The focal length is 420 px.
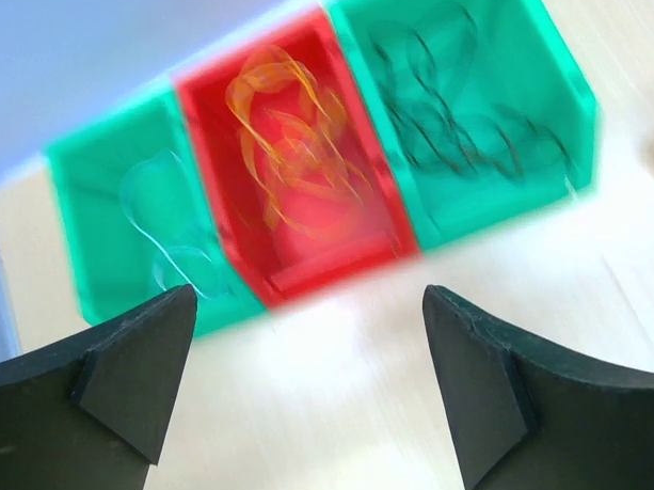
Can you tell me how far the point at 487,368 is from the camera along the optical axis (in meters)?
0.094

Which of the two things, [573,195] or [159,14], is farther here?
[159,14]

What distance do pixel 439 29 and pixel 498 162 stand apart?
0.120 metres

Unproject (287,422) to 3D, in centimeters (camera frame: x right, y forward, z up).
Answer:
(-3.1, 33.0, -14.1)

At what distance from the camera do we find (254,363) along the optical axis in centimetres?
34.2

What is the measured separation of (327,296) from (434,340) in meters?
0.199

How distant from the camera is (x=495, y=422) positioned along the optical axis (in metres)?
0.090

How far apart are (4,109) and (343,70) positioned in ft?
1.048

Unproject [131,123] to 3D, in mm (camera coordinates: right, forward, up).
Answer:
(-151, 320, 94)

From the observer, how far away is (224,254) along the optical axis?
280 millimetres

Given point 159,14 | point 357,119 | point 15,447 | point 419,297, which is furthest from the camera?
point 159,14

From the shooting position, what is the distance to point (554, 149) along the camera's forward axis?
0.274 meters

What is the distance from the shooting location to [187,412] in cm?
35.0

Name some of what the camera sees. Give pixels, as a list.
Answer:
- pale cable [148, 236]

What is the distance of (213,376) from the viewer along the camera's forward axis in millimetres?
348

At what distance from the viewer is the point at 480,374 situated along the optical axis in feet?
0.322

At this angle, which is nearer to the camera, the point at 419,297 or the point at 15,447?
the point at 15,447

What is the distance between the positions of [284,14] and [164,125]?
0.483 feet
